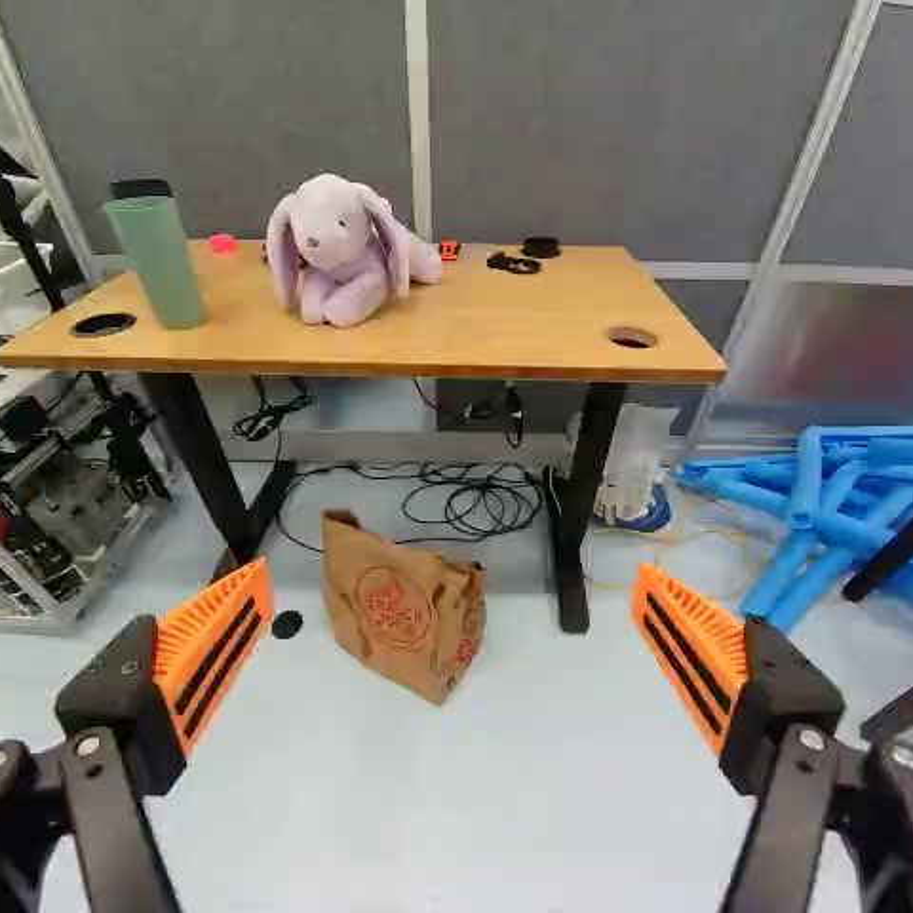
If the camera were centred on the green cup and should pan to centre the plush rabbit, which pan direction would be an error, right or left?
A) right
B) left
B
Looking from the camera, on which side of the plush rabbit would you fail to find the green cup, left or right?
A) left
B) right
B
